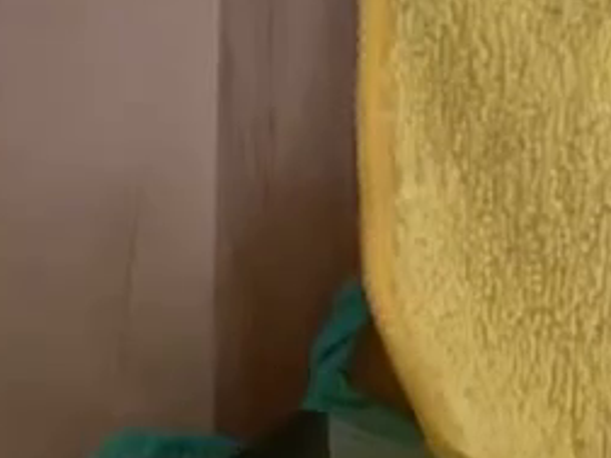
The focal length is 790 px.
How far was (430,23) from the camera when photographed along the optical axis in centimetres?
14.2

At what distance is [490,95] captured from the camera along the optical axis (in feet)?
0.466

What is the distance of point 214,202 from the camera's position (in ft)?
0.465

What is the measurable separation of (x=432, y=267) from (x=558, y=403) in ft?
0.115

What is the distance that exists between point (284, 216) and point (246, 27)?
0.033m

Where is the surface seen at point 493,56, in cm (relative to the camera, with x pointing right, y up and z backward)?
(3.4, 3.1, -14.2)

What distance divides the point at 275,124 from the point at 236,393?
0.158 ft

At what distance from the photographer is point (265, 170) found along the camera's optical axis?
0.465 feet

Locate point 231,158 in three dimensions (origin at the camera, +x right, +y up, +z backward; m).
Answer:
(-0.012, 0.012, -0.142)

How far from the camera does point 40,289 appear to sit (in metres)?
0.141

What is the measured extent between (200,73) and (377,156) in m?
0.034

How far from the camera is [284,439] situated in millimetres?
93

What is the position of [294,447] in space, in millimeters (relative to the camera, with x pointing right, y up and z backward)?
(-1, -25, -90)

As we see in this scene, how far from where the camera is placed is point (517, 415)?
0.139 meters

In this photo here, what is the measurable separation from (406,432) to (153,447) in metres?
0.044

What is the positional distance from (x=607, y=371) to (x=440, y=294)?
3.6 centimetres

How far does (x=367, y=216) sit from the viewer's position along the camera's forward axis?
0.456 feet

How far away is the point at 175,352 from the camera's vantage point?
0.141 metres
